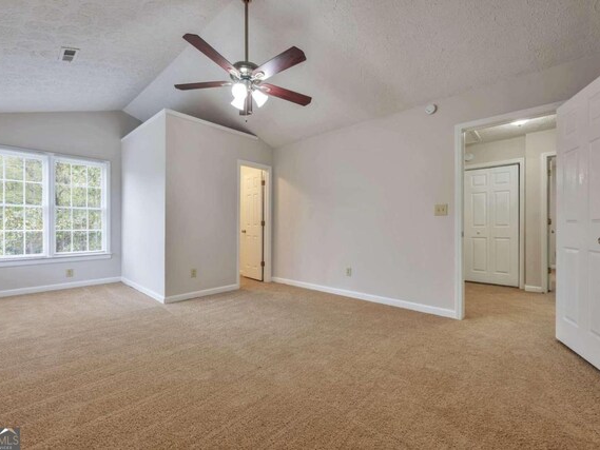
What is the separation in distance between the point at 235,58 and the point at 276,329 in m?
3.11

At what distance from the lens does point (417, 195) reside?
3.67 m

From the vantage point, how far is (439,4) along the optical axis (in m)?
2.50

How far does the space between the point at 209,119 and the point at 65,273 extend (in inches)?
133

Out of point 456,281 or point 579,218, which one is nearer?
point 579,218

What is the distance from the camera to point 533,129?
466cm

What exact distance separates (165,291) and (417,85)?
12.9ft

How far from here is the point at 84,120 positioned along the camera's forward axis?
4.79 m

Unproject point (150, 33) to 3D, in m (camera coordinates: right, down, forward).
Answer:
(-1.51, -1.93, 2.96)

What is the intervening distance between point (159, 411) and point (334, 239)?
10.6 feet

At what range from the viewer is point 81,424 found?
1524mm

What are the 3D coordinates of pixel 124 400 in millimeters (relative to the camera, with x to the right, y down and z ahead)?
(-1033, 1037, 1733)

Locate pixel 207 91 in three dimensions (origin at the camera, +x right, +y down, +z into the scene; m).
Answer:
(-1.35, -1.95, 4.31)

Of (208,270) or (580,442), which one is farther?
(208,270)

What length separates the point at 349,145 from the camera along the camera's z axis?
4316mm

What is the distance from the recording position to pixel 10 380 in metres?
1.92

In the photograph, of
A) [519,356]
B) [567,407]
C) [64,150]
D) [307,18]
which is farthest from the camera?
[64,150]

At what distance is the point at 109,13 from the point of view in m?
2.45

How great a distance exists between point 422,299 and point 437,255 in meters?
0.56

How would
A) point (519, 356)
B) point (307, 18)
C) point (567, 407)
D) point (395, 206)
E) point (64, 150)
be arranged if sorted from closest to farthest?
point (567, 407) < point (519, 356) < point (307, 18) < point (395, 206) < point (64, 150)

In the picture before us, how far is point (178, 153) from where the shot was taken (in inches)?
160

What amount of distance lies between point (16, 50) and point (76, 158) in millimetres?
2424

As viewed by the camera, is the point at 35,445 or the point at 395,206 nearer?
the point at 35,445
